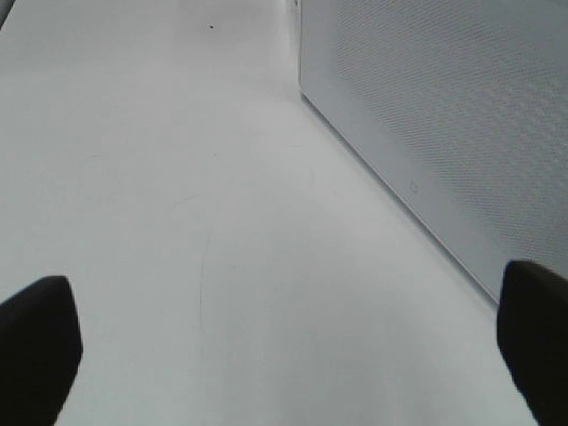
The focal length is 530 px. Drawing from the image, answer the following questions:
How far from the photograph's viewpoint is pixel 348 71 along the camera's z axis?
0.446 metres

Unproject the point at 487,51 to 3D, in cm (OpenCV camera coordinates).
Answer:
(11.7, -9.3, 30.3)

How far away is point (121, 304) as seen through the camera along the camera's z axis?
396 millimetres

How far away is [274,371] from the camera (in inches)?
14.30

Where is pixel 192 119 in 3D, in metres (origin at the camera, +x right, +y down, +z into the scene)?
(-0.091, -0.092, 0.524)

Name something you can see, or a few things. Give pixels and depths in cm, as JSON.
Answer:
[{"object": "white table", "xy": [142, 170], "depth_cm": 48.2}]

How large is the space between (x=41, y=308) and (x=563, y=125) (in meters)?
0.265

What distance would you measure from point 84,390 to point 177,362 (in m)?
0.060

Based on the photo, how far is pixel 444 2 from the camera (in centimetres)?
31.8

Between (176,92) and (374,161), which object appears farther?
(176,92)

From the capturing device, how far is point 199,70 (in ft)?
1.884

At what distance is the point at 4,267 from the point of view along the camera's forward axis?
16.43 inches

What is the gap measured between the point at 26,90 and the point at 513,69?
47.4 centimetres

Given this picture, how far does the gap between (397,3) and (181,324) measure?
269 mm

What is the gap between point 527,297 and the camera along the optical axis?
107mm

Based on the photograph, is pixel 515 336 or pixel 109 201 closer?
pixel 515 336

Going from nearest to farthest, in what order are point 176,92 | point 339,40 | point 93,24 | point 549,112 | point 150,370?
point 549,112 < point 150,370 < point 339,40 < point 176,92 < point 93,24

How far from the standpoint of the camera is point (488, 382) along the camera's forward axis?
358 millimetres
